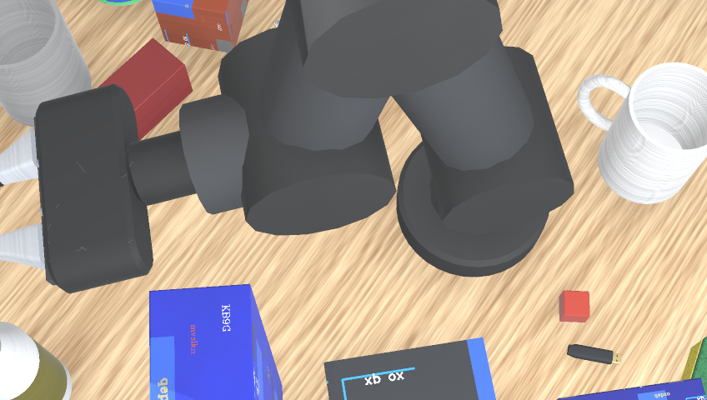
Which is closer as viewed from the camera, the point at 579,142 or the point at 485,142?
the point at 485,142

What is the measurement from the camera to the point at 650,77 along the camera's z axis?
79.5 cm

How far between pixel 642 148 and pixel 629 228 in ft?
0.310

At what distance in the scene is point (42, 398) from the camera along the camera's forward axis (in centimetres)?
74.1

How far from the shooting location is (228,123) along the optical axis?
2.016ft

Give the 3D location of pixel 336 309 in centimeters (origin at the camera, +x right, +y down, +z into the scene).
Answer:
(-1.4, 8.7, 82.1)

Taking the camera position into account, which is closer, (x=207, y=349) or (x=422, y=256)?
(x=207, y=349)

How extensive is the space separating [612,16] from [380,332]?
357 mm

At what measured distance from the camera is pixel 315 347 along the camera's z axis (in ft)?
2.656

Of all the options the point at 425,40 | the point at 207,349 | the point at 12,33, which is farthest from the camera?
the point at 12,33

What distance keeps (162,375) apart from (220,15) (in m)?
0.403

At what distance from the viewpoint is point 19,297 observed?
0.823m

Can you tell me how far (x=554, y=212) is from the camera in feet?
2.792

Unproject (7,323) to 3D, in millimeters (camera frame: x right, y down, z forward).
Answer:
(-237, 85, 705)

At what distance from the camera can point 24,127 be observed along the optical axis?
0.877 m

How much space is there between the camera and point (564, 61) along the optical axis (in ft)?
2.961

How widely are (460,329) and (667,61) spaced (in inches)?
12.08
